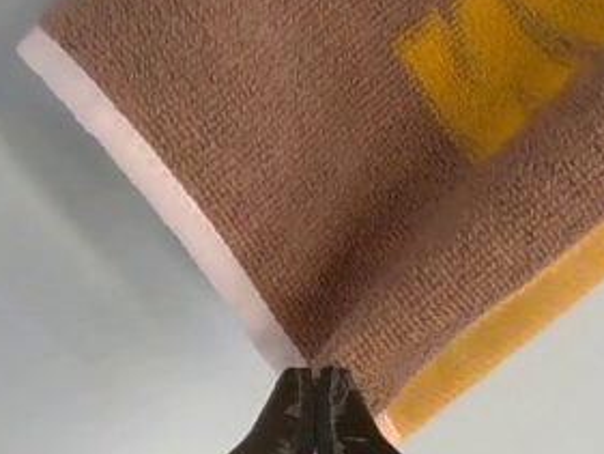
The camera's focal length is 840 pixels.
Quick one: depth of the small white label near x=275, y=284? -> I can't find the small white label in this picture.
I'm wondering how far point x=39, y=209 is from point x=314, y=132. -> That's roughly 2.7 inches.
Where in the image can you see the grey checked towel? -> This photo doesn't show any grey checked towel.
